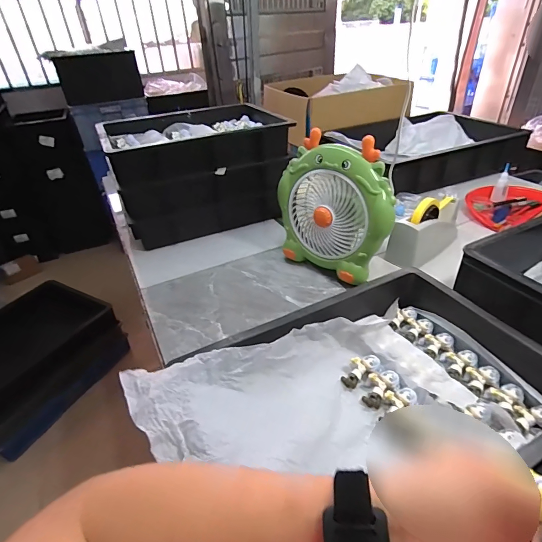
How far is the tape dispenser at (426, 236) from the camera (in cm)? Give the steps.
Edges: (386, 260), (458, 200)
Real size ≈ 22.0 cm
Apparent size = sqrt((458 - 386)^2 + (260 - 200)^2) = 94 px
Focal length ≈ 350 px
Depth = focal length * real size / apparent size = 350 * 22.0 / 94 = 81.9 cm
